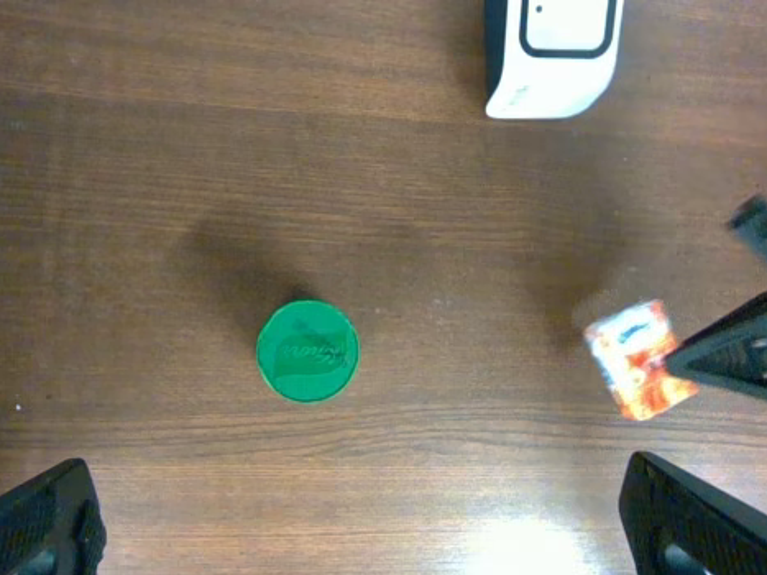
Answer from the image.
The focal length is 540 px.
Q1. How wide is the green container from the gripper's point of view?
Options: 2.5 in | 0.7 in | 4.8 in | 1.3 in
A1. 2.5 in

